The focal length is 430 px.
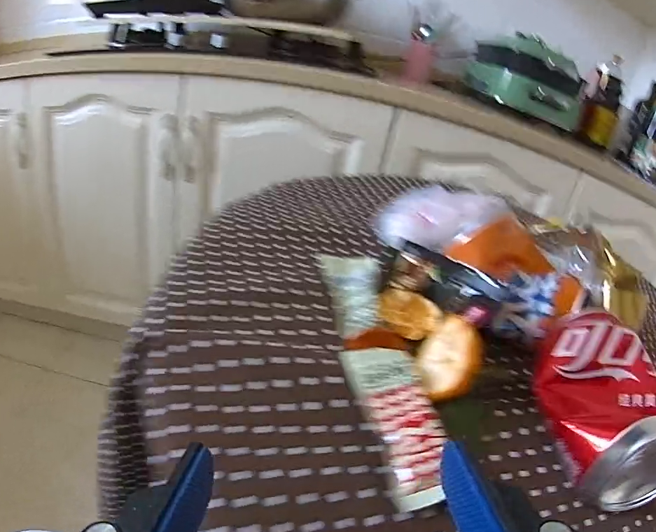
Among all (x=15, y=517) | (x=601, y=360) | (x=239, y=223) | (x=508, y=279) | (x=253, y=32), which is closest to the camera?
(x=601, y=360)

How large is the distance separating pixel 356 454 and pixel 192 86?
0.782 metres

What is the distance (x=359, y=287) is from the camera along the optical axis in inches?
10.54

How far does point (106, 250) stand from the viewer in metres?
0.959

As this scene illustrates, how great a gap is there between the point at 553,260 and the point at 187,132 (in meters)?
0.730

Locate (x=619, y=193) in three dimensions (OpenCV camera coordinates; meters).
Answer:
(0.628, -0.185, 0.776)

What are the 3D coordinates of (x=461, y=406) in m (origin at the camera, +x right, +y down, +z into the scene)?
(0.066, 0.068, 0.198)

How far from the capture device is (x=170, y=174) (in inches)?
33.69

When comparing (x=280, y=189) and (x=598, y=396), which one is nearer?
(x=598, y=396)

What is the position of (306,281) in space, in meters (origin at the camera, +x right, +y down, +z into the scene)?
(-0.014, 0.010, 0.273)

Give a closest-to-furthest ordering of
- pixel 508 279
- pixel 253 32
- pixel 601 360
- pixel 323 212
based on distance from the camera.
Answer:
pixel 601 360 < pixel 508 279 < pixel 323 212 < pixel 253 32

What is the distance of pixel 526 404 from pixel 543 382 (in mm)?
20

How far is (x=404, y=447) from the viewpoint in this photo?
0.167 meters

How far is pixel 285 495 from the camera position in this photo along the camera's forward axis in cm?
14.5

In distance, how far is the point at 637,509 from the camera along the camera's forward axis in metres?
0.157

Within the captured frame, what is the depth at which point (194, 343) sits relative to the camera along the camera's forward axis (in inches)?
8.08

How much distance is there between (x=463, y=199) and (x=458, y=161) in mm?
501

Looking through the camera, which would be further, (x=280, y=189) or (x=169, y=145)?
(x=169, y=145)

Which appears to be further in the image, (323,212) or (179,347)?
(323,212)

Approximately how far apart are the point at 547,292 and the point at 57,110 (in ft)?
3.222

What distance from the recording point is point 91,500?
0.714 m

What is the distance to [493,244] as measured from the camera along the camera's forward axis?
263mm

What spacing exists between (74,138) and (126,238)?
273 mm
